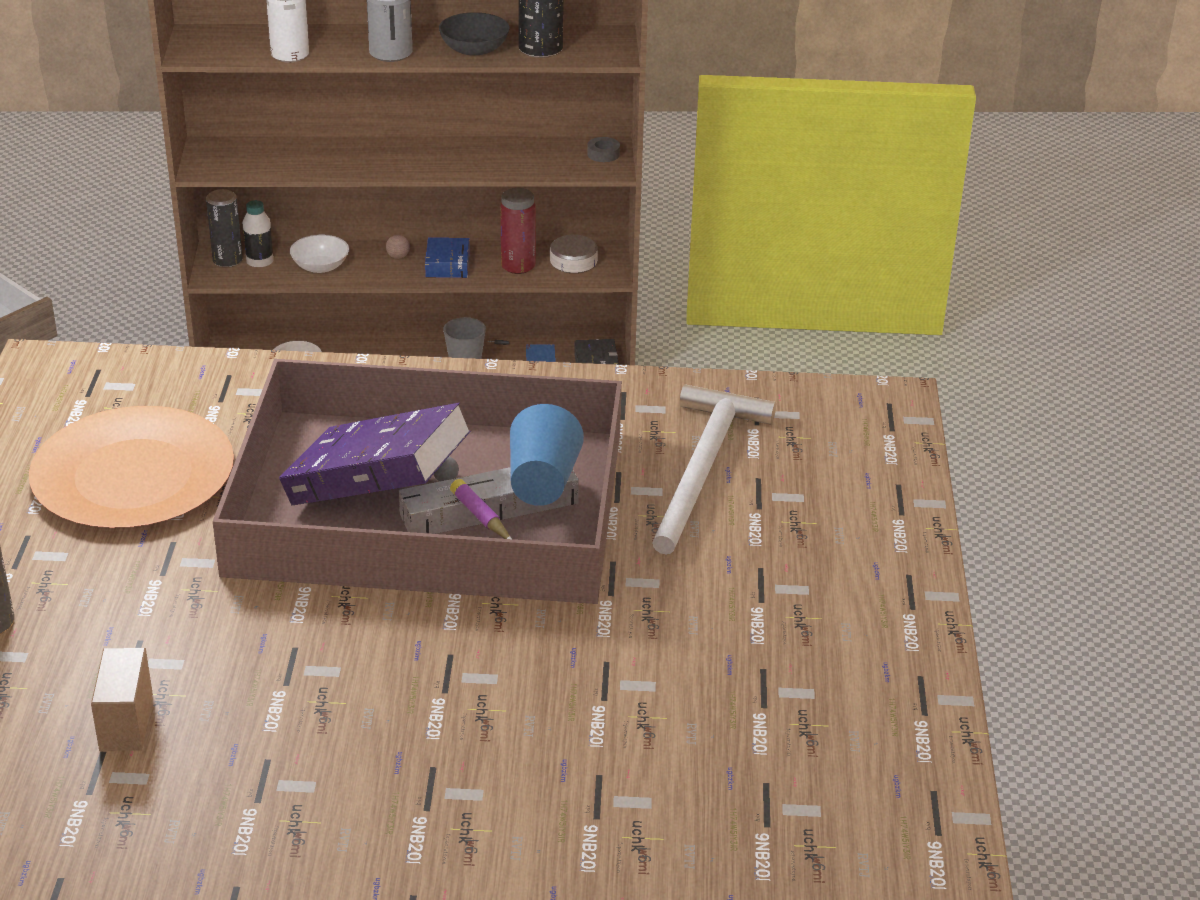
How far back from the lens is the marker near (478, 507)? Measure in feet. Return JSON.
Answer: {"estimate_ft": 7.2}
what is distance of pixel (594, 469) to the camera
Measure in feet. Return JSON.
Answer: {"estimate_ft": 7.6}
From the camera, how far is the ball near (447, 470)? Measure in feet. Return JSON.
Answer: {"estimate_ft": 7.5}
